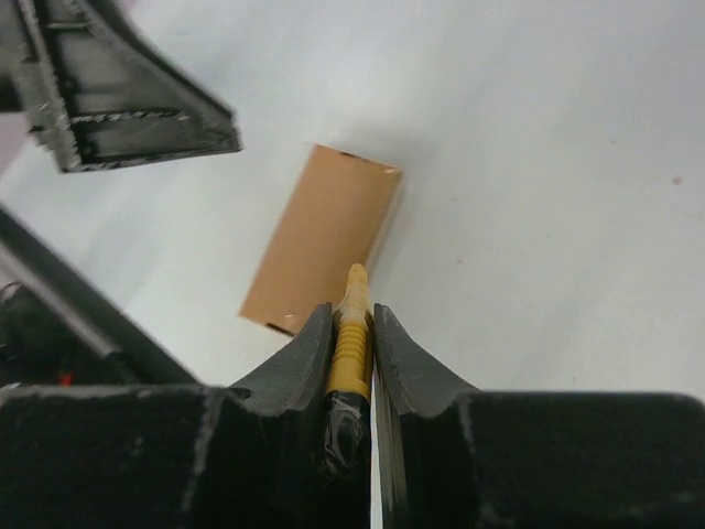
how far away is pixel (234, 451) from the camera in this shot
A rough figure will do. Tell me briefly. Estimated at 40 mm.
Depth reading at pixel (49, 311)? A rough figure will do. Tell me briefly. Looks like 490 mm.
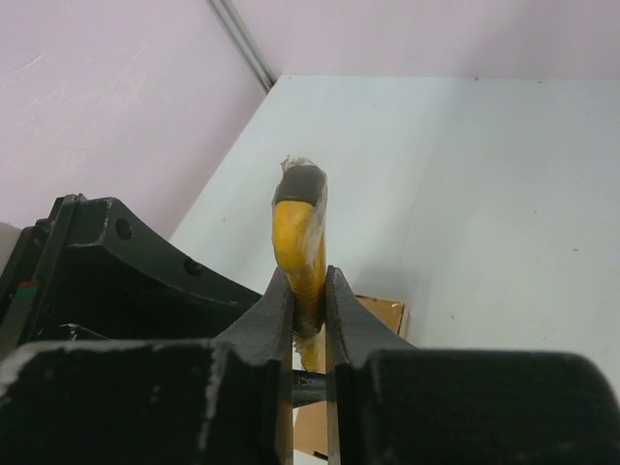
how far away is pixel (178, 439) from the camera in this shot
A rough figure will do. Tell me briefly. Estimated at 32 mm.
Depth reading at pixel (557, 120)? A rough figure will do. Tell me briefly. Looks like 523 mm.
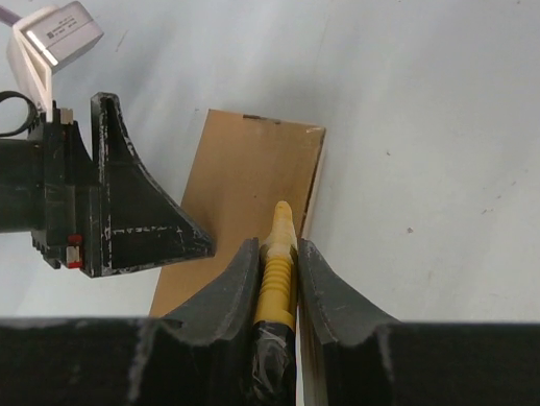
how far away is pixel (336, 246) from the camera in this shot
A rough figure will do. Tell me briefly. Estimated at 322 mm.
Depth reading at pixel (120, 284)? A rough figure will do. Tell me briefly. Looks like 357 mm.
